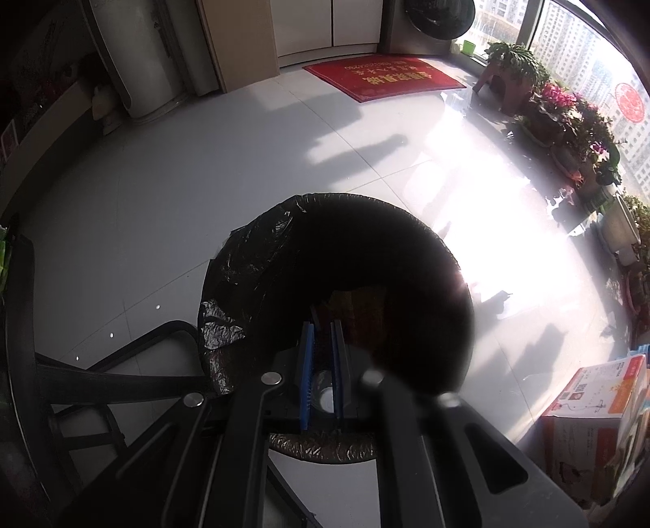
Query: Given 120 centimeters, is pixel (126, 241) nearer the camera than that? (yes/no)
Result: yes
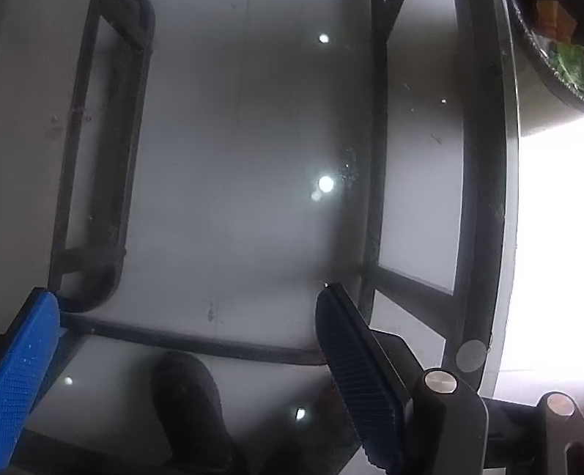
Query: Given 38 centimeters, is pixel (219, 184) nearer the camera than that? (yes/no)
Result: no
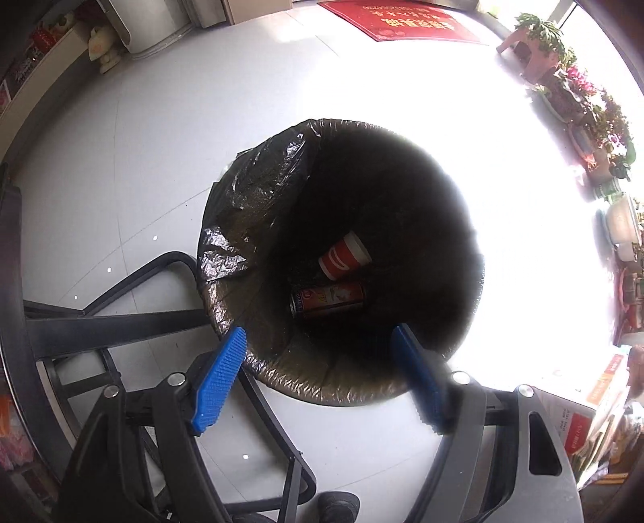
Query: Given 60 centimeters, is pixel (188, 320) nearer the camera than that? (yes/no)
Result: yes
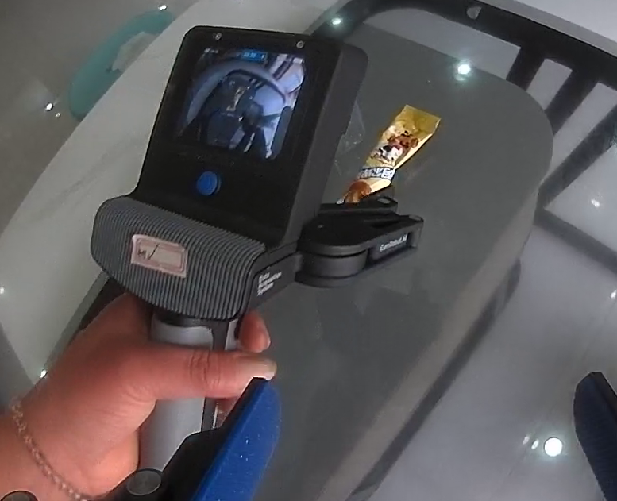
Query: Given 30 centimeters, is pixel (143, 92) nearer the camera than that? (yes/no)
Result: no
